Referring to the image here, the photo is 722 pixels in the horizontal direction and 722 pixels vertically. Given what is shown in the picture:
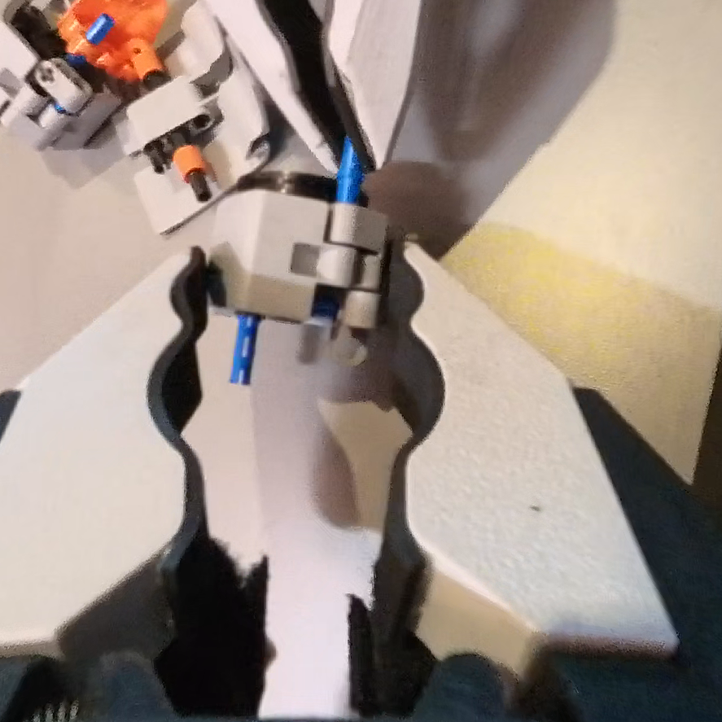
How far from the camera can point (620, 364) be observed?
0.15 meters

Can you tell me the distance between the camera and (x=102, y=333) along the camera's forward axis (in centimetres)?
10.0

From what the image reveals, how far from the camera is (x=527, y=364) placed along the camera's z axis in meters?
0.10

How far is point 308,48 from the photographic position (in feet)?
0.39

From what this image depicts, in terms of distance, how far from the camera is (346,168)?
5.13 inches

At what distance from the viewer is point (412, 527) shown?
7.5 centimetres

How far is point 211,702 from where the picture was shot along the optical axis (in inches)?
6.51

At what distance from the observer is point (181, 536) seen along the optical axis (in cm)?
7.1
